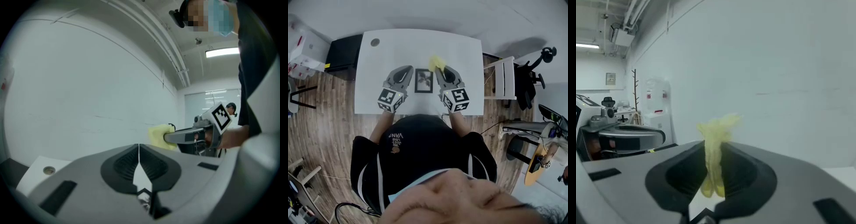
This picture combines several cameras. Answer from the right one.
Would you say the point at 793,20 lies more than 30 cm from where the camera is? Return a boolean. True
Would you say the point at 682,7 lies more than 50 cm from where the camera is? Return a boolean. True
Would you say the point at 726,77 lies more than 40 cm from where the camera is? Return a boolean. True
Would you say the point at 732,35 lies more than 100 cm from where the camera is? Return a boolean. False
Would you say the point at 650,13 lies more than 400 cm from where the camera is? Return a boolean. False
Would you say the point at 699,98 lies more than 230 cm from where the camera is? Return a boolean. False
